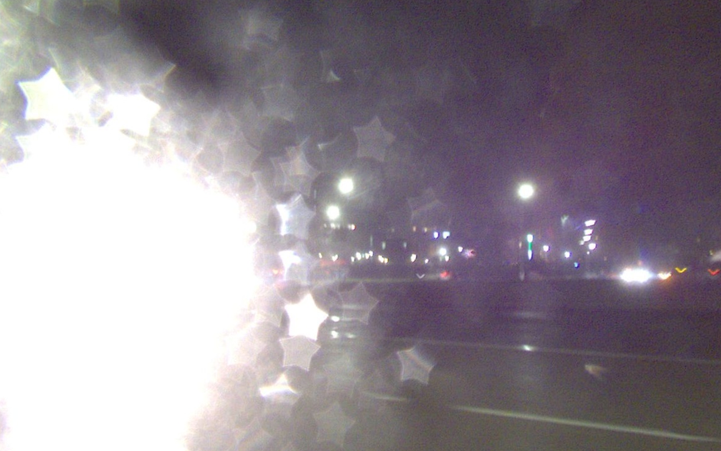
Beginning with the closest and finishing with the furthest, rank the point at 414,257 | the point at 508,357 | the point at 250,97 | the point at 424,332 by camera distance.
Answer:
the point at 250,97, the point at 508,357, the point at 424,332, the point at 414,257

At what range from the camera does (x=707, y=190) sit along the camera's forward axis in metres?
29.3

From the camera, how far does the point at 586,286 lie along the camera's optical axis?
34.7 meters

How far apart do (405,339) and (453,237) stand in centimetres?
6834

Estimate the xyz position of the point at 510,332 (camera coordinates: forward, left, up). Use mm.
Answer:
(12444, -2965, -2069)

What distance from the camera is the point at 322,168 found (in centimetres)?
2723

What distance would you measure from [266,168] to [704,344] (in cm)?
1913

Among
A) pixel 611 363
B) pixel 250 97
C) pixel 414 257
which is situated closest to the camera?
pixel 250 97

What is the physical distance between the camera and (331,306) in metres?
22.0

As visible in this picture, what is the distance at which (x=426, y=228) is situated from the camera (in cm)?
8014

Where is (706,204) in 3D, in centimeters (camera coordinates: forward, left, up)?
(2932, -1577, 92)

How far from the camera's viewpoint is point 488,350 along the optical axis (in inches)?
396

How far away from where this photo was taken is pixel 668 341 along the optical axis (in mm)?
10967

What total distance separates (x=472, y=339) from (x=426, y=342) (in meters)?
0.94

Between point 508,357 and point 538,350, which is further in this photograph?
point 538,350

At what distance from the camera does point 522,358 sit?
30.4 ft

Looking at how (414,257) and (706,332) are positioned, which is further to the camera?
(414,257)

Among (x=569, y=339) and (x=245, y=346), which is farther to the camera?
(x=569, y=339)

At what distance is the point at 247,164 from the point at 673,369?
20.4m

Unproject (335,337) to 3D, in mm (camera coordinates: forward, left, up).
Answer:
(12355, 505, -2173)

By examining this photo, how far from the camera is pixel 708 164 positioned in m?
29.4

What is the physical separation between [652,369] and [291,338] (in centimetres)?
647

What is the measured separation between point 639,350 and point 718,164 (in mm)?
22438
